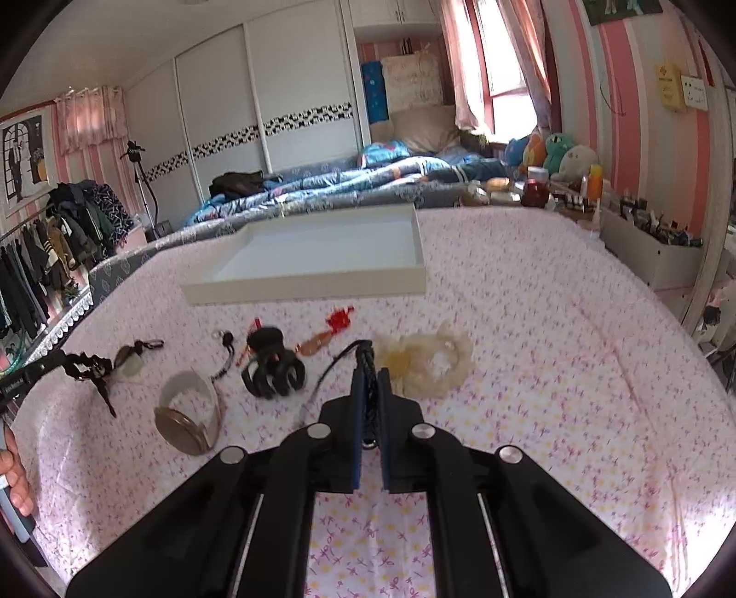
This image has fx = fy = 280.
Along the camera's viewing axis, the surface at (210, 383) is 204 millimeters out.
The scene depth at the surface at (405, 319) is 277 millimeters.
The image puts the surface at (227, 452) at a depth of 60 millimeters.
